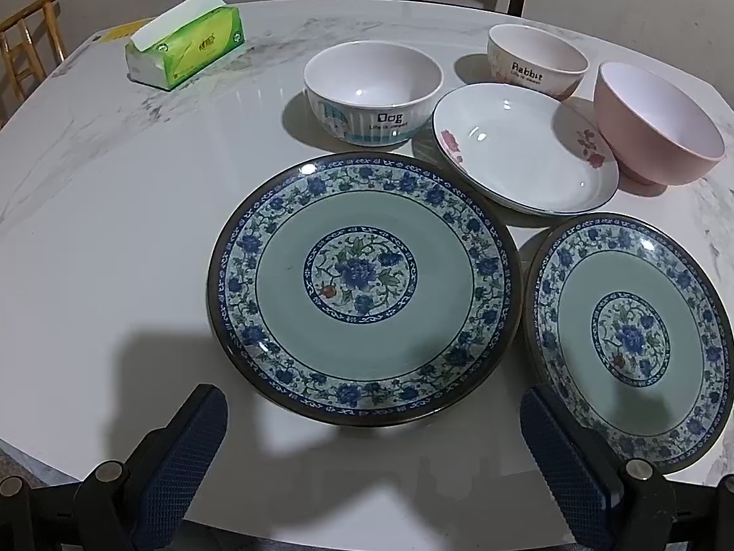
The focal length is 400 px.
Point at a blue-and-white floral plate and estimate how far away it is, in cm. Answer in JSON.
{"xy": [367, 284], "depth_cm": 25.0}
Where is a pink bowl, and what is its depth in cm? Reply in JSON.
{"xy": [659, 133], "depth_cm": 24.1}
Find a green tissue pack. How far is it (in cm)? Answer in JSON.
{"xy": [200, 29], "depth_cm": 36.7}
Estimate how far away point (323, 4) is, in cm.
51.7
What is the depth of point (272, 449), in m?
0.20
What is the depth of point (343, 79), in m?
0.33
